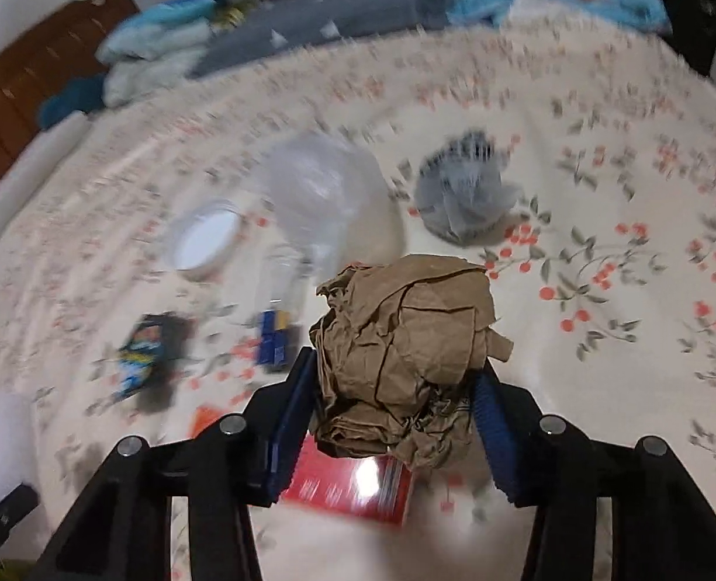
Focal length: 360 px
Prompt: Point column 289, row 11 and point column 542, row 375: which of them is farther from the lens?
Response: Point column 289, row 11.

Prompt: Taking point column 478, row 305 as the reference, how far behind it is point column 599, row 167 in depth? [mm]
Response: 160 mm.

Prompt: Q: distance between point column 85, row 306 and point column 289, row 11? [mm]
Response: 813 mm.

Prompt: I want to know how far point column 524, row 385 is from the camera. [mm]
Response: 192 mm.

Prompt: What depth would a depth sensor at the camera report for point column 85, row 306? [mm]
Response: 357 mm.

